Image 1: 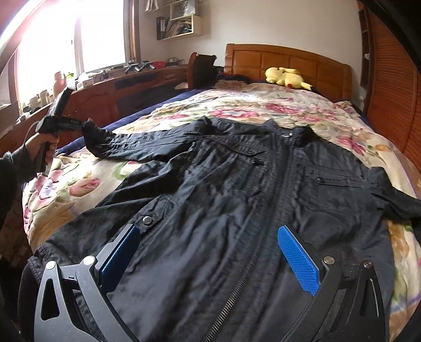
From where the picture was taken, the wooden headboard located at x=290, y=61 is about 119.7 centimetres away.
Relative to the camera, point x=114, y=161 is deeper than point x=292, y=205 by 13.5 centimetres.
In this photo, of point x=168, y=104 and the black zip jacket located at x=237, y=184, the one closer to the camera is the black zip jacket located at x=237, y=184.
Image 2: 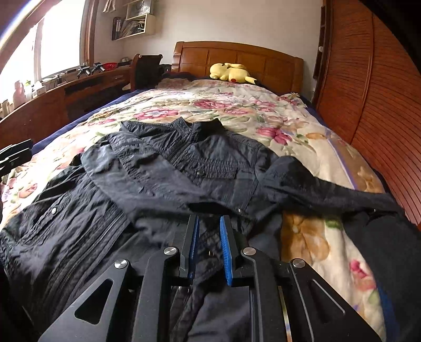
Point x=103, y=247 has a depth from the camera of 19.4 centimetres.
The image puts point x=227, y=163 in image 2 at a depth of 40.4 centimetres.
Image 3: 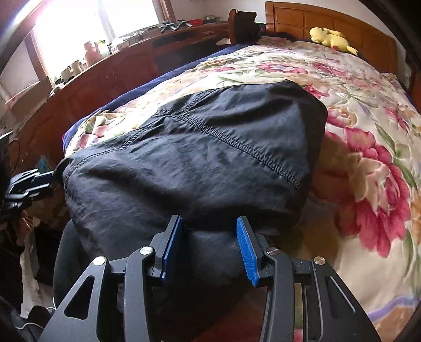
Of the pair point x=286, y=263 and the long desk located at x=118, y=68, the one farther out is the long desk located at x=118, y=68.
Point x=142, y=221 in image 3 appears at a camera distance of 13.4 centimetres.
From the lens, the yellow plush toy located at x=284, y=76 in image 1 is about 117.5 centimetres away.
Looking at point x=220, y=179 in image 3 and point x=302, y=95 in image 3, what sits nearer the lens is point x=220, y=179 in image 3.
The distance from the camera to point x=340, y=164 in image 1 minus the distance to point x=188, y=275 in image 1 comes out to 17.1 centimetres.
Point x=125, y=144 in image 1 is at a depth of 42.6 centimetres.
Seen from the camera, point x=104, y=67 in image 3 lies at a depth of 70.0 centimetres.
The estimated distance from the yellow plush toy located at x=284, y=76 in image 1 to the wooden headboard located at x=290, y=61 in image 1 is 30.0 centimetres.
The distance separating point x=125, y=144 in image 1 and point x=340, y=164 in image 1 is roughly 59.4 centimetres.
